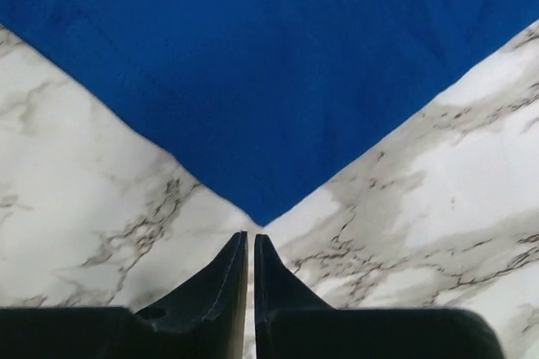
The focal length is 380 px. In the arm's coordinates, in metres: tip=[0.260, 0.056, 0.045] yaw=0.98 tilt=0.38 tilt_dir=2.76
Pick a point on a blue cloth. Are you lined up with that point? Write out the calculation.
Blue cloth: at (266, 70)
Going straight down, the gripper lands at: (256, 206)
Gap right in the image ≈ 0.005 m
Gap up in the image ≈ 0.061 m
Image right, in the arm's axes = (cos(yaw), sin(yaw)) = (cos(0.98), sin(0.98)) = (0.557, 0.830)
Image up, in the arm's axes = (-sin(yaw), cos(yaw)) = (-0.830, 0.557)
Move = gap right × image right + gap up × image up = 0.005 × (0.557, 0.830) + 0.061 × (-0.830, 0.557) = (-0.048, 0.038) m
New position = tip + move = (0.260, 0.056) + (-0.048, 0.038) = (0.212, 0.094) m
Length of the move = √((-0.048)² + 0.038²) = 0.061 m
Lined up (within 0.02 m)? 0.061 ≥ 0.02, so no
